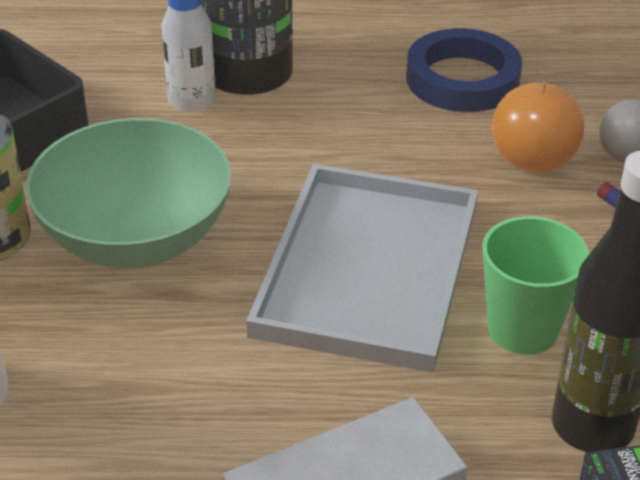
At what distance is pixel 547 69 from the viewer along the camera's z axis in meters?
1.247

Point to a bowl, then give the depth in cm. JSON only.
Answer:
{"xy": [129, 191], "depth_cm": 108.7}

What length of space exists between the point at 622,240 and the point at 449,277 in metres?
0.232

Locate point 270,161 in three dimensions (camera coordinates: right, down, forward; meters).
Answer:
(-0.044, -0.070, 1.133)

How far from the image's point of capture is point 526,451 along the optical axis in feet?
2.908

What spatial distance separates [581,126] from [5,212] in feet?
1.598

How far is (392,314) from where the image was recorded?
38.73 inches

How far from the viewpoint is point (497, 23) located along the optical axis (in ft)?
4.301

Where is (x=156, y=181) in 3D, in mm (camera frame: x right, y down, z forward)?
(-140, -50, 1088)

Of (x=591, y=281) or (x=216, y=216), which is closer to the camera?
(x=591, y=281)

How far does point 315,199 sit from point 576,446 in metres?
0.326

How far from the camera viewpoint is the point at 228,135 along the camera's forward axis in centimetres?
116.2

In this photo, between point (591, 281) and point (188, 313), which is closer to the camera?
point (591, 281)

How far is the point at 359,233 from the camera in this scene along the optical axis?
1.056 metres

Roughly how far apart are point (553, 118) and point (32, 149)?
0.453 metres

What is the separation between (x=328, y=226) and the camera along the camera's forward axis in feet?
3.485

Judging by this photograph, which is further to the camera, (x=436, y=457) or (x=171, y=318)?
(x=171, y=318)

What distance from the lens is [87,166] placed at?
1077 mm
